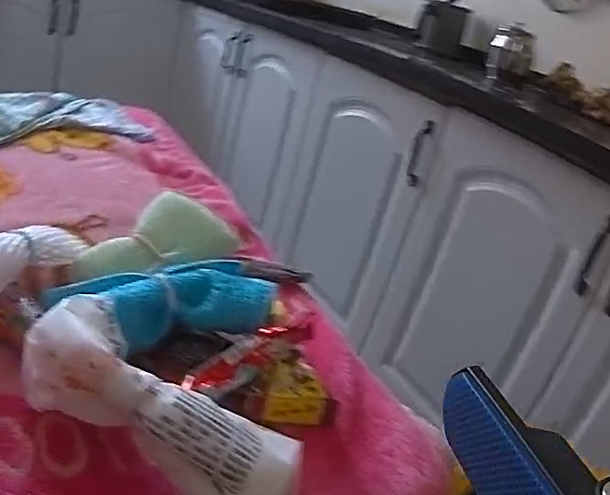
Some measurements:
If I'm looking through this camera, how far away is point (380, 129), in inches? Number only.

44.3

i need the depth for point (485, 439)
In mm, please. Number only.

100

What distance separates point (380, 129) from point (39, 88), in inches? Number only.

47.0

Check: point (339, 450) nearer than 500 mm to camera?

Yep.

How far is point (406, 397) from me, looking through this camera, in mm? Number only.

1100

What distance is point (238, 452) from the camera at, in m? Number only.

0.276

